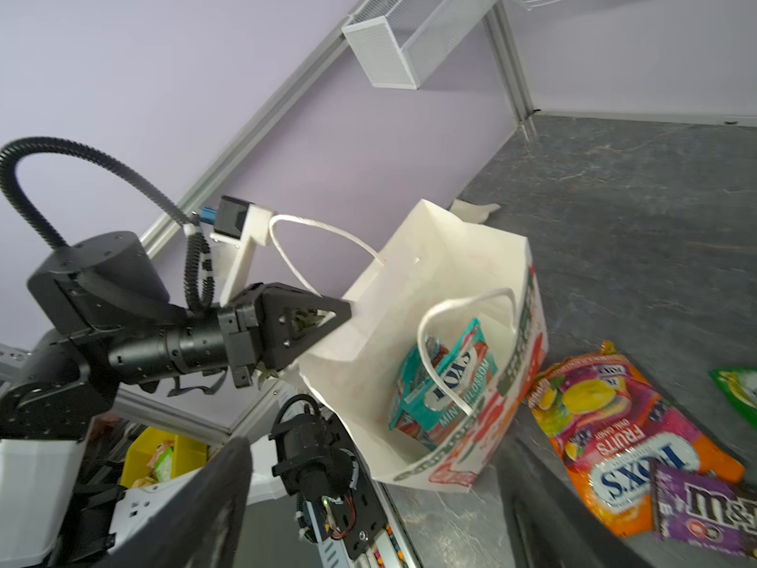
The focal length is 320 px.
- Where is the purple candy pack left-right relative to the gripper fingers, and how far?
- Right 299 millimeters
- Question for the scene: gripper goes 52 millimeters ahead in its facing direction — is the purple candy pack still beyond it? Yes or no?
- Yes
